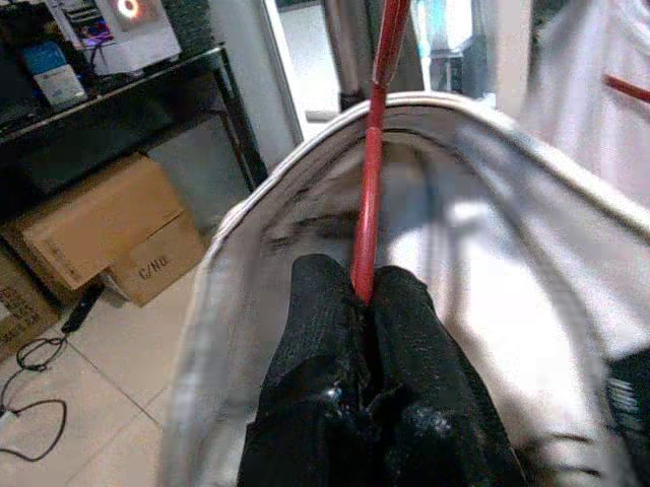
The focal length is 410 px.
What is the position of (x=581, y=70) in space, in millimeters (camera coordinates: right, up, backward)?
(211, 139, -340)

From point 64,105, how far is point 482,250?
4.361 ft

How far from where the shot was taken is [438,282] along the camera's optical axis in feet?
0.418

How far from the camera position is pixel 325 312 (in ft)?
0.228

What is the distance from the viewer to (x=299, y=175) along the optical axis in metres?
0.117

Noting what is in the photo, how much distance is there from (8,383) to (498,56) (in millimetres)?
1610

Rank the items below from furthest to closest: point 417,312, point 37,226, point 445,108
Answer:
point 37,226 → point 445,108 → point 417,312

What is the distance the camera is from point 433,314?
74 mm

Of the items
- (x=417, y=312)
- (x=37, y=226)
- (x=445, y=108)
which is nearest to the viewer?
(x=417, y=312)

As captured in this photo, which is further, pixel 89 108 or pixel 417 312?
pixel 89 108

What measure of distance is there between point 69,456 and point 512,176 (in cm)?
122.3

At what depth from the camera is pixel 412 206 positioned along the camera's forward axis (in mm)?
130

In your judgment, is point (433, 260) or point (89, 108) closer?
point (433, 260)

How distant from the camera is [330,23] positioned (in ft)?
1.440

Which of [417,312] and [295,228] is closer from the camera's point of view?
[417,312]

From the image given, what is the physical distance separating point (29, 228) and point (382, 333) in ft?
4.471

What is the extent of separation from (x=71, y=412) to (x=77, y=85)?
0.903 metres

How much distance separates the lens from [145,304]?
1.388 metres

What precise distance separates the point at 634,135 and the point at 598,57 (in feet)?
0.221

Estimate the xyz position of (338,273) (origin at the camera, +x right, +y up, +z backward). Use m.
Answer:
(0.002, -0.007, -0.082)

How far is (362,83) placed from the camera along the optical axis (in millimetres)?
469

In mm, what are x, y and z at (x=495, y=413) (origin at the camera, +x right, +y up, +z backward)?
(25, -26, -61)

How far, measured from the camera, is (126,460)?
92.4cm
